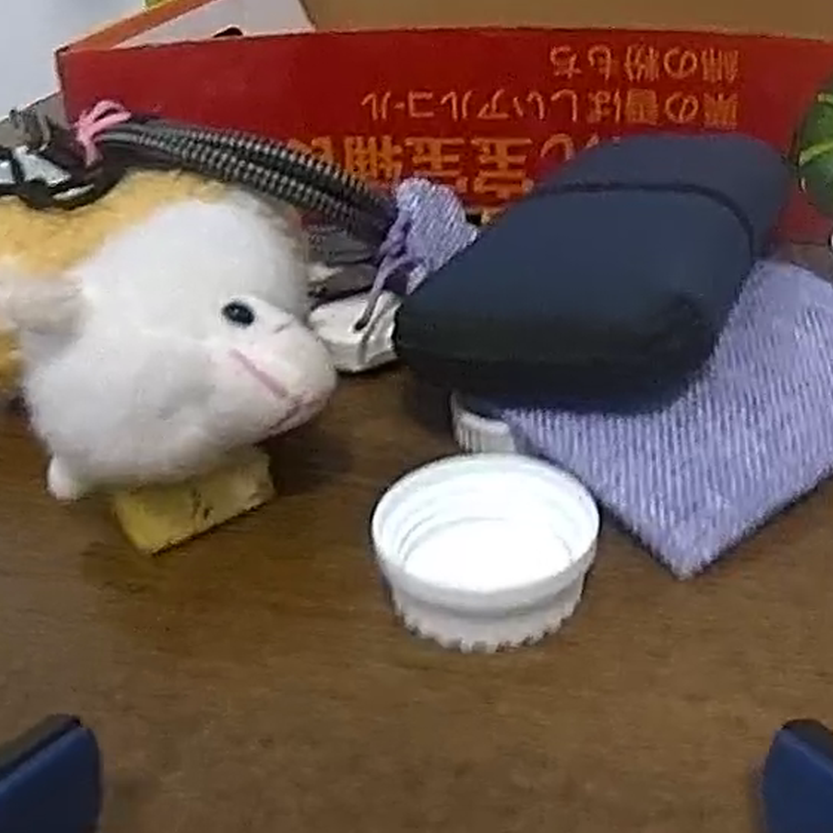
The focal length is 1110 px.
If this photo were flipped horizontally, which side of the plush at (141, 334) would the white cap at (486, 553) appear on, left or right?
left
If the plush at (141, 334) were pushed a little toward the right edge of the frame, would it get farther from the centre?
no
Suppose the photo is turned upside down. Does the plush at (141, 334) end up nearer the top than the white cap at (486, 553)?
no
